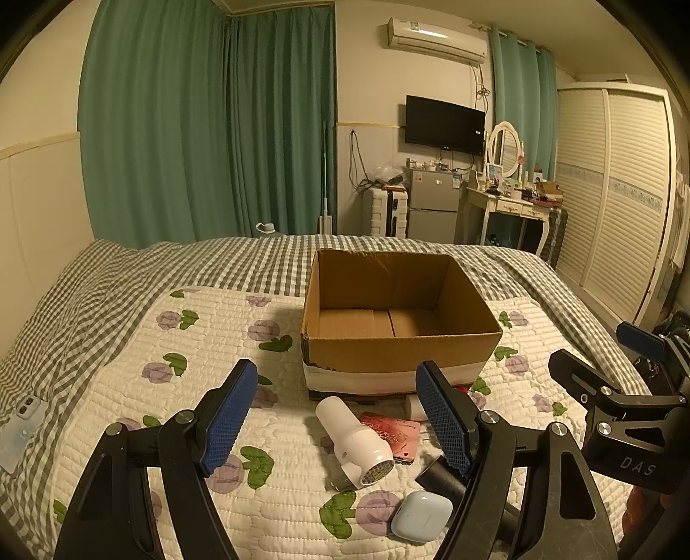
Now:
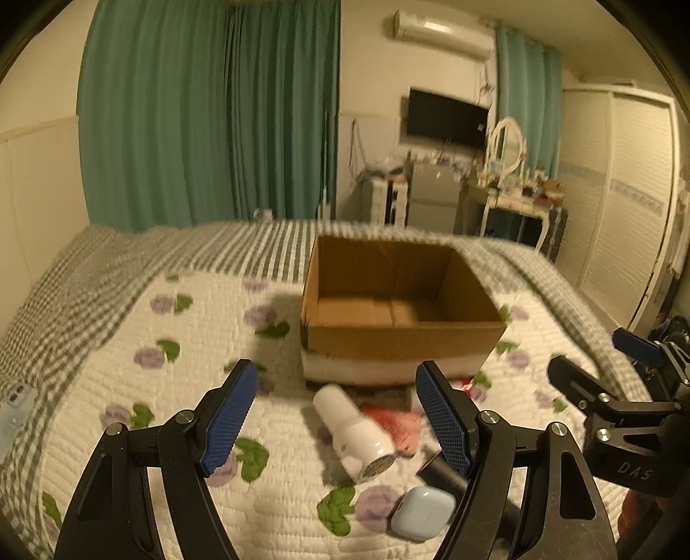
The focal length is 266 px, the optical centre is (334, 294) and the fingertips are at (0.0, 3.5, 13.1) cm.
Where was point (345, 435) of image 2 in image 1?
[346, 443]
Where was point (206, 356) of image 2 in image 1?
[212, 370]
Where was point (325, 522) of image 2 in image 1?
[327, 526]
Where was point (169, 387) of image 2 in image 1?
[177, 400]
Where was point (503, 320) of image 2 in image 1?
[501, 327]
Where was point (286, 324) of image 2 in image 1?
[289, 338]
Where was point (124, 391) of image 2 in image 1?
[133, 405]
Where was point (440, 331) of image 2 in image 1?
[438, 339]
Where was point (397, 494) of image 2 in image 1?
[397, 499]
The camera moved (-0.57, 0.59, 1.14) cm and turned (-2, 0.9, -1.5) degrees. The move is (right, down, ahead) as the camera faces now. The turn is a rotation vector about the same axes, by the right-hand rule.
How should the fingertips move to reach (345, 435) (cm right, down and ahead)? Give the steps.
In image 1: (346, 443)
Lens distortion: too large to triangulate
Depth by eye ≈ 19.2 cm
Right of the camera ≈ 0.8 cm
Down from the camera ≈ 11.3 cm
Offset = (right, down, depth) - fingertips = (0.8, 11.3, 19.2) - (0.0, 3.5, 13.1) = (0.8, 7.8, 6.1) cm
Is that point where the fingertips would close? no
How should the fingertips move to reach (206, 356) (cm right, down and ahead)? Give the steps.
In image 1: (212, 370)
Lens distortion: too large to triangulate
Depth by eye ≈ 29.6 cm
Right of the camera ≈ -15.9 cm
Down from the camera ≈ 7.6 cm
Offset = (right, down, depth) - fingertips = (-15.9, 7.6, 29.6) - (0.0, 3.5, 13.1) = (-15.9, 4.1, 16.5) cm
Is that point where the fingertips would close? no
